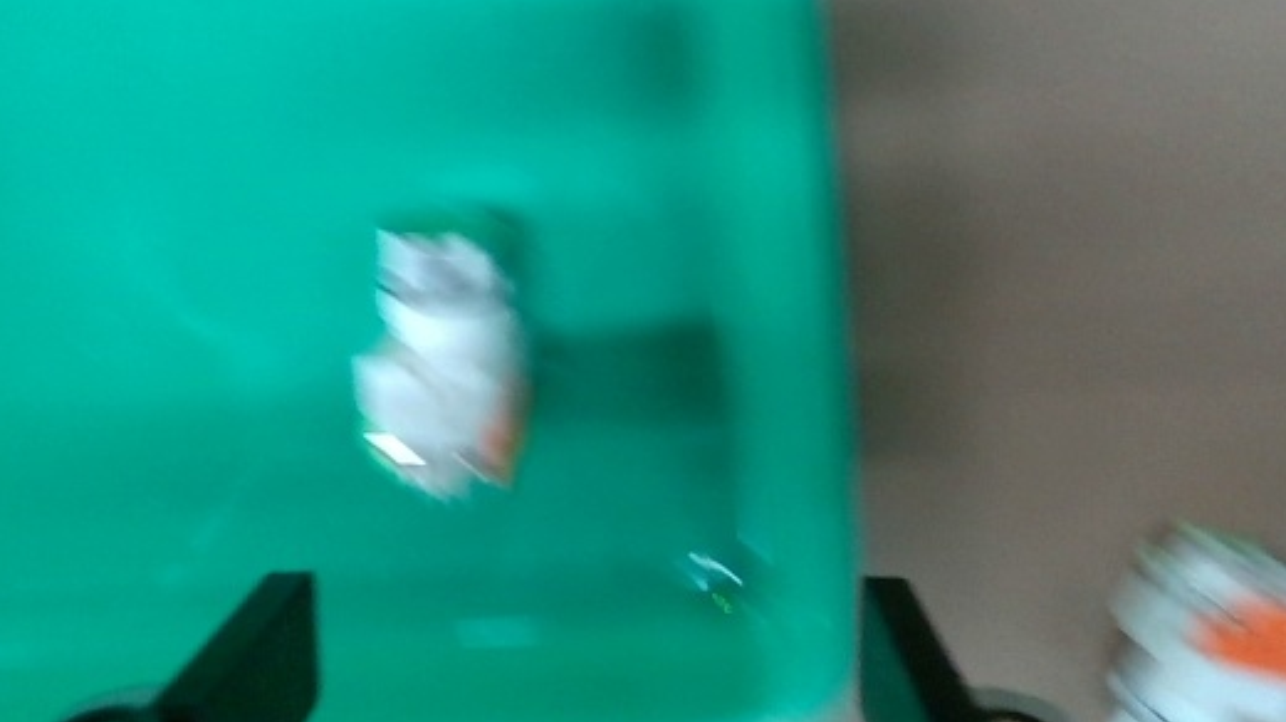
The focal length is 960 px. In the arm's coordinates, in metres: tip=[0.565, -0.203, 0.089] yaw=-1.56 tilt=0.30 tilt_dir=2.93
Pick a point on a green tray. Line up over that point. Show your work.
Green tray: pixel (211, 3)
Spot straight below the gripper: (635, 338)
Offset right in the image ≈ -0.100 m
Offset up in the image ≈ 0.088 m
Image right, in the arm's axes = (cos(yaw), sin(yaw)) = (cos(-1.56), sin(-1.56)) = (0.011, -1.000)
Image up, in the arm's axes = (-sin(yaw), cos(yaw)) = (1.000, 0.011)
Move = offset right × image right + offset up × image up = -0.100 × (0.011, -1.000) + 0.088 × (1.000, 0.011) = (0.087, 0.101) m
New position = tip + move = (0.565, -0.203) + (0.087, 0.101) = (0.652, -0.102) m
Distance to move = √(0.087² + 0.101²) = 0.133 m
Lined up before moving (within 0.02 m)? 0.133 ≥ 0.02, so no
